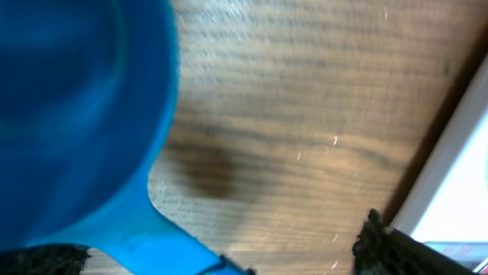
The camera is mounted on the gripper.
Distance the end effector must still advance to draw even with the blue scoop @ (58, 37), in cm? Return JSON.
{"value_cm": 2.4}
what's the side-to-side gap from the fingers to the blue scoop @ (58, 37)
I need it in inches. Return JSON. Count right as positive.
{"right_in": -2.1}
